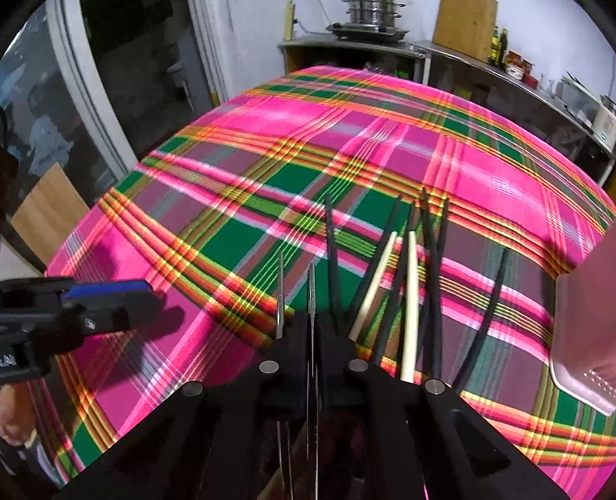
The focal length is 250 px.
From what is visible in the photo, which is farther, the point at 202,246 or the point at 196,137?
the point at 196,137

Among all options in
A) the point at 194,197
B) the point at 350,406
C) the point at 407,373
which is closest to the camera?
the point at 350,406

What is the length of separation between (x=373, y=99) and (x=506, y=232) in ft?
0.849

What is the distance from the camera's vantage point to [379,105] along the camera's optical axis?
11.12 inches

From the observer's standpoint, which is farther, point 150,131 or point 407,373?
point 150,131

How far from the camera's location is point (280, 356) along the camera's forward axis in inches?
3.38

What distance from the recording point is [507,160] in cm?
20.7

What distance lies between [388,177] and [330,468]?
20.7 cm

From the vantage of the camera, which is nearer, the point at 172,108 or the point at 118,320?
the point at 118,320

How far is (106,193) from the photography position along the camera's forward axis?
0.230 m

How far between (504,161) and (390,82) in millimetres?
270

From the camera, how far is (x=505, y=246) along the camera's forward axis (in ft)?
0.472

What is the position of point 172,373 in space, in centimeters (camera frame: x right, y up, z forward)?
(-8.1, -7.3, 11.7)

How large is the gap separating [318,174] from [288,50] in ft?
4.222

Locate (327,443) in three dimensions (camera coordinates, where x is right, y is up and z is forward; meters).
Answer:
(0.010, -0.094, 0.092)

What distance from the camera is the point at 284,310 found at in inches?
5.36

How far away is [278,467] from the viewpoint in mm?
85

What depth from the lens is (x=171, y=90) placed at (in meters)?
2.234

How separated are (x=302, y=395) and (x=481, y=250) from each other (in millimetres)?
155

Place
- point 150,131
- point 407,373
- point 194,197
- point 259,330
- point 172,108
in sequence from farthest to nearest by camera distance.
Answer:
point 172,108
point 150,131
point 194,197
point 259,330
point 407,373

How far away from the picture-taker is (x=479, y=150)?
0.217 metres

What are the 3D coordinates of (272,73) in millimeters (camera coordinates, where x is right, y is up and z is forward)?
(-191, 943, 1054)

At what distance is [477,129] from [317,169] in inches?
9.81
